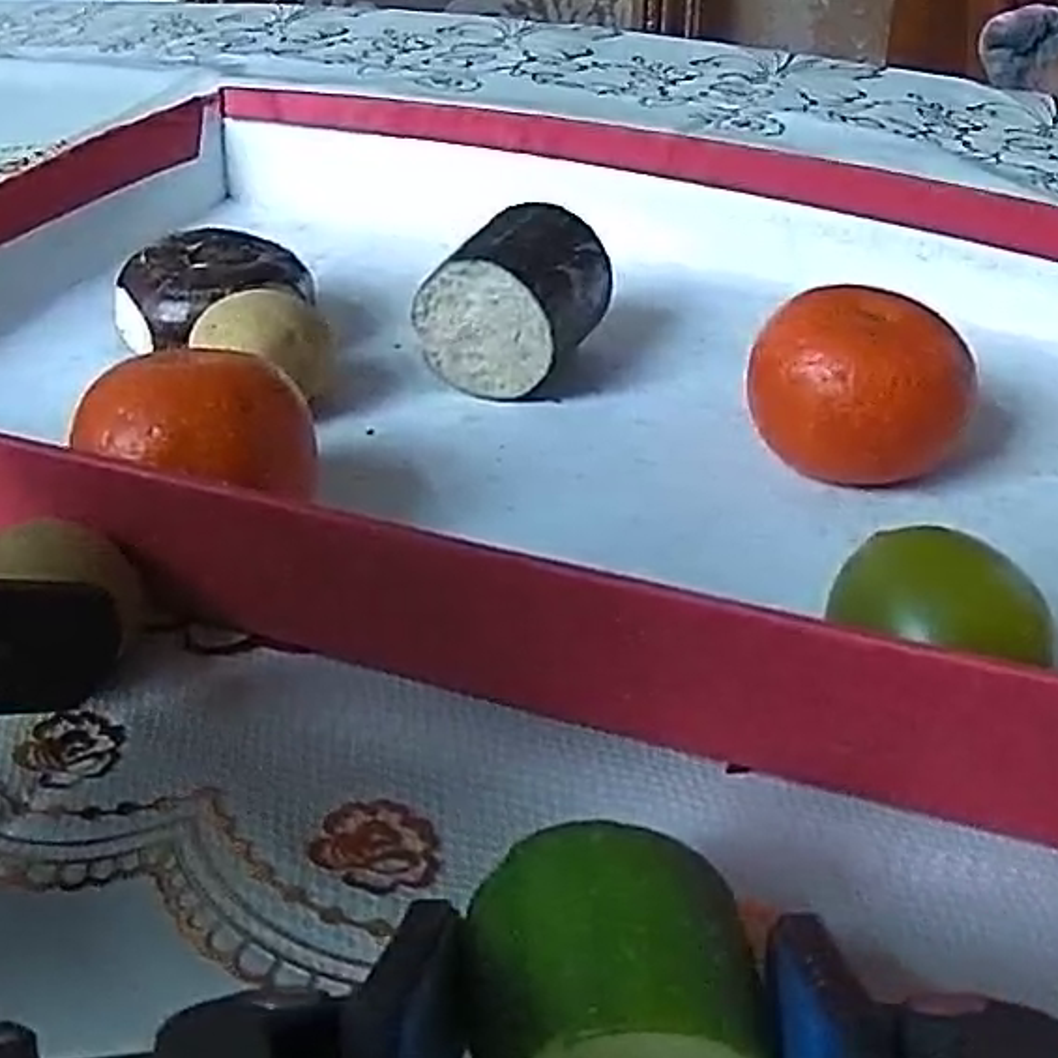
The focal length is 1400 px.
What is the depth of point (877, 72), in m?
0.58
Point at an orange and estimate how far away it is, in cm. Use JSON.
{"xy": [862, 382], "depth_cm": 25.6}
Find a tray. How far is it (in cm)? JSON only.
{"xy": [633, 611], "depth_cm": 19.0}
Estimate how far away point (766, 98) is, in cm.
52.8
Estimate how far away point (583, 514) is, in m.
0.26
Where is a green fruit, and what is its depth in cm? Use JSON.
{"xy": [935, 587], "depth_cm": 19.4}
